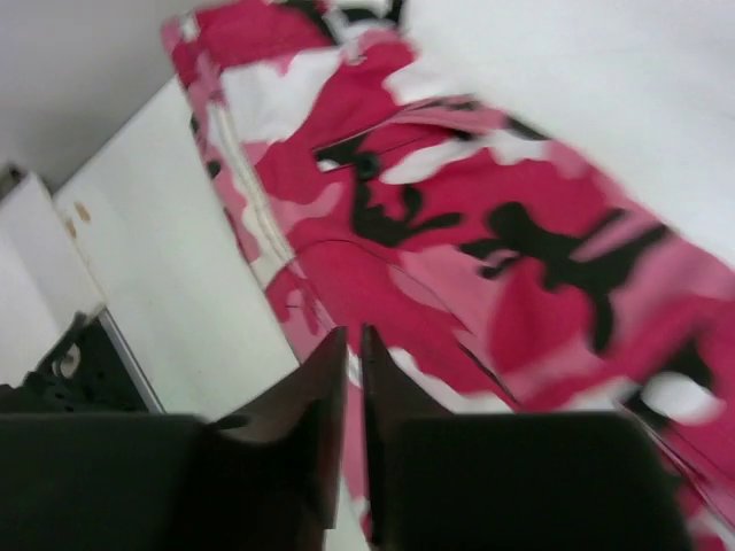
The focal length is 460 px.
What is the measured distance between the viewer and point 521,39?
352mm

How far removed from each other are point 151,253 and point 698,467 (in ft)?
1.375

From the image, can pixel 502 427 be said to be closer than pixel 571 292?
Yes

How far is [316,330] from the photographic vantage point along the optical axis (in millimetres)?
311

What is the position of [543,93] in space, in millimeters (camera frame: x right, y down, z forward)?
(129, -137, 333)

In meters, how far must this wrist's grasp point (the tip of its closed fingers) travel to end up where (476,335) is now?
0.154

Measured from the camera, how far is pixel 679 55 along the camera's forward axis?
310 millimetres

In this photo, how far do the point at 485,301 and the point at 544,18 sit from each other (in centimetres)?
23.5

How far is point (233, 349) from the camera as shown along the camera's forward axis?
35.1 cm

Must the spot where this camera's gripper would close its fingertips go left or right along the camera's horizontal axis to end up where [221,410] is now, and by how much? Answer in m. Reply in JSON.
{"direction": "left", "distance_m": 0.106}

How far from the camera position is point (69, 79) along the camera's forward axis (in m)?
0.426

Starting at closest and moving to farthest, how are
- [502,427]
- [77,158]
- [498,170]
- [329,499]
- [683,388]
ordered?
[502,427]
[329,499]
[683,388]
[498,170]
[77,158]

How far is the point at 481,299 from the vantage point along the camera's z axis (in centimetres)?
29.1

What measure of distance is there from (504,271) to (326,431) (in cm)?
23.7

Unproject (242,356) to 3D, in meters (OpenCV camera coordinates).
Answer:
(-0.097, 0.059, 0.346)

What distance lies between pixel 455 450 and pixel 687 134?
346 mm

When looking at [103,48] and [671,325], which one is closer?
[671,325]

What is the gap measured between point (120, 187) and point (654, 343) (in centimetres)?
46.6

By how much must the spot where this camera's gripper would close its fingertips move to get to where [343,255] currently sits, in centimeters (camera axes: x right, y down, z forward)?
(-1.3, -3.6, 16.8)

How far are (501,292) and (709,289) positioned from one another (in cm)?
11.4

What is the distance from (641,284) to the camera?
270mm

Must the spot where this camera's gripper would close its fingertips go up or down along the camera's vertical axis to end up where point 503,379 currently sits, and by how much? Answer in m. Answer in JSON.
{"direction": "down", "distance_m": 0.041}

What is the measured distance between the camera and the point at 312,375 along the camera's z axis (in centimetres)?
10.2

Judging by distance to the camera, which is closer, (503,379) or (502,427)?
(502,427)

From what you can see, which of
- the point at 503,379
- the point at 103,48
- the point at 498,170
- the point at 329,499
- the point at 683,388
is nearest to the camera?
the point at 329,499

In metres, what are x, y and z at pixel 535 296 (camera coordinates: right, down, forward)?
(0.102, 0.011, 0.280)

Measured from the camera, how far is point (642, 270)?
273mm
